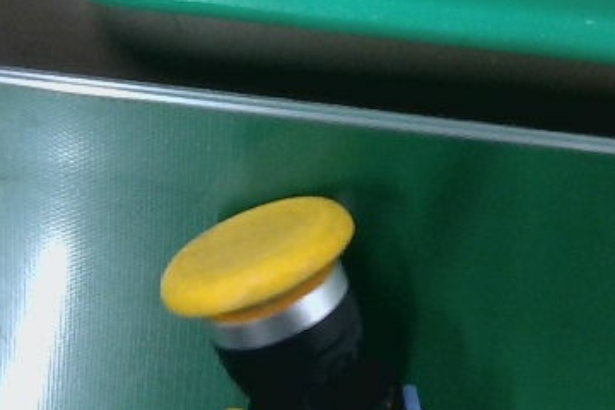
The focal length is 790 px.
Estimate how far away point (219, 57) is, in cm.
23.2
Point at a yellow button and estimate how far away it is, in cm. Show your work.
Position in the image: (272, 248)
Endpoints: (164, 303), (346, 212)
Apparent size = sqrt((346 - 164)**2 + (303 - 212)**2) = 203 px
True size ~ 4.1 cm
Depth = focal length * true size / apparent size = 790 * 4.1 / 203 = 16.0 cm
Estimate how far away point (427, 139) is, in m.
0.165
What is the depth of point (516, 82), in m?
0.223
